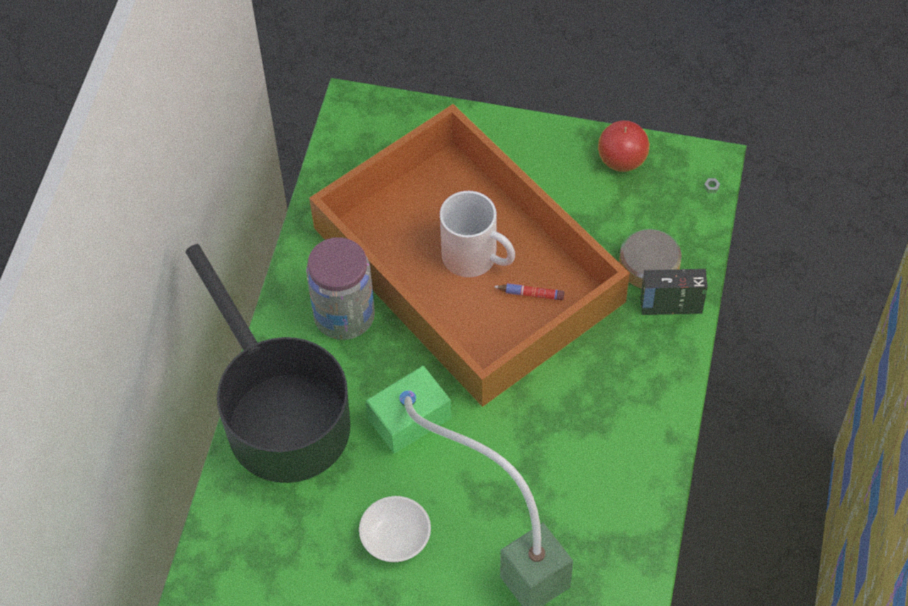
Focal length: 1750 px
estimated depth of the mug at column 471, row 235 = 8.2 ft
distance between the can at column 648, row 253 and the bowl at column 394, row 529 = 1.7 ft
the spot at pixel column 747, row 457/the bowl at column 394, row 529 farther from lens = the spot at pixel column 747, row 457
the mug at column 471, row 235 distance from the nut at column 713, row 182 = 1.2 ft
